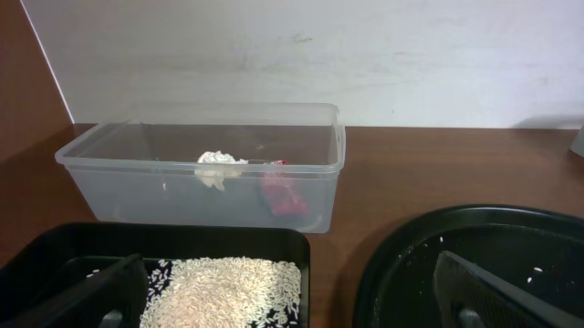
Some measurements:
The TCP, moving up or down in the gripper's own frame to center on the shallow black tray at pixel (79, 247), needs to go 5.8 in down.
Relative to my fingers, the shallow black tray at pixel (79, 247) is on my left.
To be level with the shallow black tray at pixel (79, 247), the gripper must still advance 6.8 in.
